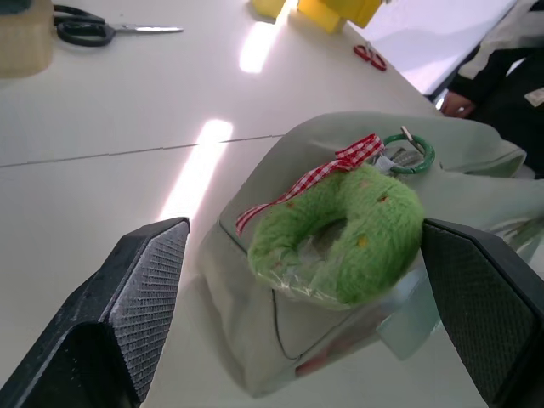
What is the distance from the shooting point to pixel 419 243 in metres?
0.101

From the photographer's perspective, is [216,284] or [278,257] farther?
[216,284]

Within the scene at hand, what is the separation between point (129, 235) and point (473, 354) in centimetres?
8.3

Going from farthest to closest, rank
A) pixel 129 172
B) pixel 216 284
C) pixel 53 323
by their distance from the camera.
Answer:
1. pixel 129 172
2. pixel 216 284
3. pixel 53 323

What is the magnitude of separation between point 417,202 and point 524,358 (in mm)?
54

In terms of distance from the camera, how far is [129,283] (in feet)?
0.212

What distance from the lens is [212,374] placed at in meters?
0.200

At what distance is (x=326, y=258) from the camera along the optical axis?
109 millimetres

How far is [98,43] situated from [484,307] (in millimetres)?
393

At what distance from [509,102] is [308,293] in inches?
38.82

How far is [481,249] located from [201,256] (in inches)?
7.43

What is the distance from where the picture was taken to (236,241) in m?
0.190

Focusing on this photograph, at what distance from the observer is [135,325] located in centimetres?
6.6

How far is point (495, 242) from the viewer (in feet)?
0.247

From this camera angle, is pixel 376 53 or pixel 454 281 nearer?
pixel 454 281

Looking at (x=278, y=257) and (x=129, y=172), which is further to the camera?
(x=129, y=172)

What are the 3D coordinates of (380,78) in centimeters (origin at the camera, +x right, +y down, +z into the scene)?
(23.8, -28.0, 73.4)

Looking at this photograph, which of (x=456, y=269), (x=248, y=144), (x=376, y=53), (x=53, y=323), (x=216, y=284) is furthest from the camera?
(x=376, y=53)

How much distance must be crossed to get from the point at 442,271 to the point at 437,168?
75mm

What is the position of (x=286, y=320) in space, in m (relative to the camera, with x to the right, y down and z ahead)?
(0.006, 0.050, 0.147)

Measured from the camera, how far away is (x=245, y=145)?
1.138 feet

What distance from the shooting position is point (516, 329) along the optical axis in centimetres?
6.1

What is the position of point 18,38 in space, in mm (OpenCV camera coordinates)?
(-197, -130, 257)
